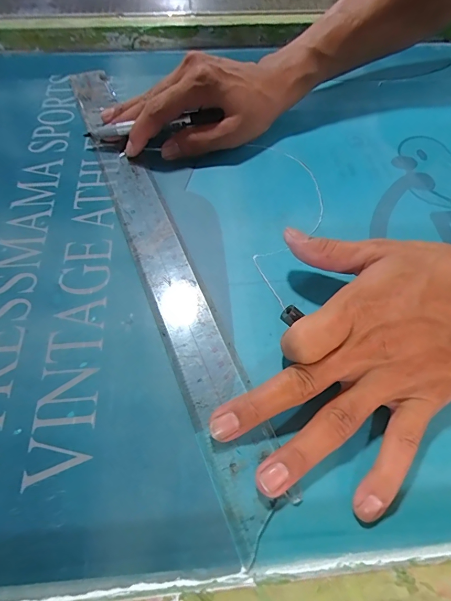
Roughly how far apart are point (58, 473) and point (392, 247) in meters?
0.229

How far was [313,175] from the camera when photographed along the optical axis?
0.330m

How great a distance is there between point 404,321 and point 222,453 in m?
0.122

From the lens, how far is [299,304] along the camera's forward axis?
10.25 inches

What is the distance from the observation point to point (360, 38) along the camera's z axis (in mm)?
345

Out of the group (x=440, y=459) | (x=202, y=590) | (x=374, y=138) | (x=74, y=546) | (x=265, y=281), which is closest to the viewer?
(x=202, y=590)

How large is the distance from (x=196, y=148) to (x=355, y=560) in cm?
31.1

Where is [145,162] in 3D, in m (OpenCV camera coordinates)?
(-0.072, -0.123, 0.336)

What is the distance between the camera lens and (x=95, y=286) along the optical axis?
26.5 centimetres

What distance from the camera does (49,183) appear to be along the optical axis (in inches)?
12.78

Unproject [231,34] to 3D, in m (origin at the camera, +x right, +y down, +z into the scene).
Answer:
(0.007, -0.308, 0.434)

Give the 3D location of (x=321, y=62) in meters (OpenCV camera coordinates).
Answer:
(0.088, -0.216, 0.341)

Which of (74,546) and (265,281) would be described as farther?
(265,281)

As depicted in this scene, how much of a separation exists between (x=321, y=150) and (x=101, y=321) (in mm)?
251

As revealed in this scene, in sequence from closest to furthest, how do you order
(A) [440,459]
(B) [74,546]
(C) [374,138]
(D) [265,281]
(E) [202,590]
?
(E) [202,590] < (B) [74,546] < (A) [440,459] < (D) [265,281] < (C) [374,138]

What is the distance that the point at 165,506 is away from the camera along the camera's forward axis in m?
0.191

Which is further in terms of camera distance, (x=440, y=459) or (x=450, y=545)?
(x=440, y=459)

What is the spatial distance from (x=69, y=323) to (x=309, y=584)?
0.196 metres

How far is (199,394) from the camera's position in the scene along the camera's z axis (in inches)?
8.76

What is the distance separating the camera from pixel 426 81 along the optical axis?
419 mm

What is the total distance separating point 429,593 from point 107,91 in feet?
1.523

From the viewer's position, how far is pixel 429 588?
0.153m
